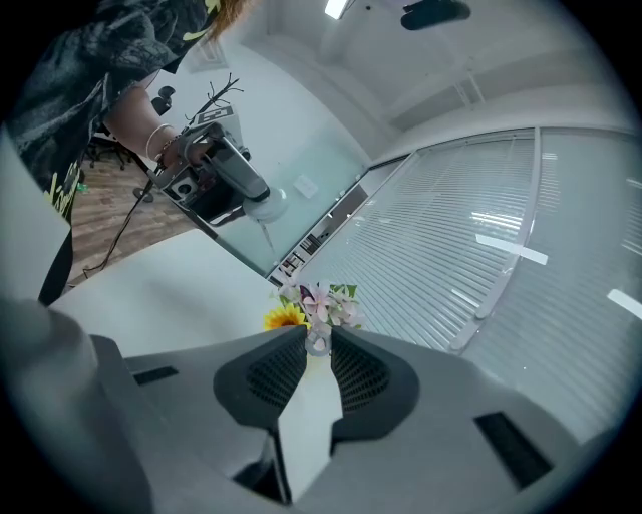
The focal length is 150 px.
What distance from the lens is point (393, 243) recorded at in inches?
29.16

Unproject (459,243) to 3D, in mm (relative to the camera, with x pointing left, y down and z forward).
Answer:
(-525, -37, 444)

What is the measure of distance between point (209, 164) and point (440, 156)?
1.452m

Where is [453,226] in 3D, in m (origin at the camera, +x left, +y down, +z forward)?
(-0.564, -0.113, 0.505)

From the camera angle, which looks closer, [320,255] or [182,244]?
[182,244]

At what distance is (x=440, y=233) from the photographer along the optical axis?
544 mm

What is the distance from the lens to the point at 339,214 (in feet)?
7.021

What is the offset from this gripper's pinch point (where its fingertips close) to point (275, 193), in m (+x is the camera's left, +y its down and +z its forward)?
(0.045, -0.122, 0.056)

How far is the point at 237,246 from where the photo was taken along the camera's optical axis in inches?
78.00

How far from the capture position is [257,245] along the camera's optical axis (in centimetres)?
203.1

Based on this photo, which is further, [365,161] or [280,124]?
[365,161]

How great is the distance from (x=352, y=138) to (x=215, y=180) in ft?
7.712

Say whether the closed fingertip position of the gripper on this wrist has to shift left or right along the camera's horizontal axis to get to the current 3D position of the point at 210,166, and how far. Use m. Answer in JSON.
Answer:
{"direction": "left", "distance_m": 0.137}

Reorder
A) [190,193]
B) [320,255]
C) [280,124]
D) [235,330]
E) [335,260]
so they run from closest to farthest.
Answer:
[190,193], [235,330], [335,260], [320,255], [280,124]

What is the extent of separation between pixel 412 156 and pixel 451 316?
1.493 m

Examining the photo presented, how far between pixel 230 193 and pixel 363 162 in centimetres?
229.2

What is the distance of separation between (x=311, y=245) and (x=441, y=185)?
178.4 cm

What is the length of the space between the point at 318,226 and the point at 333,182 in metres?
0.654

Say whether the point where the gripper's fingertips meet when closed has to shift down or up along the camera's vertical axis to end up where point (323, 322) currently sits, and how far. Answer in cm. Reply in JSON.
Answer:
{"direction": "down", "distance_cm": 6.2}

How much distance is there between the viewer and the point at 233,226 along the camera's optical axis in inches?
73.58

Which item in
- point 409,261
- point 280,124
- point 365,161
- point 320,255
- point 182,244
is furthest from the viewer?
point 365,161

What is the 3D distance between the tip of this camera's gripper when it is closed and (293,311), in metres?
0.135

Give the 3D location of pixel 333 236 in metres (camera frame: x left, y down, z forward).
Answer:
(-0.115, -0.146, 1.289)

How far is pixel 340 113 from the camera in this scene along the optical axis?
1.705 meters

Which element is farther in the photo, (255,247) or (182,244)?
(255,247)

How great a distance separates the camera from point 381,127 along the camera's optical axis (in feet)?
6.128

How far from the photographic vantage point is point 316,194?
1.946 m
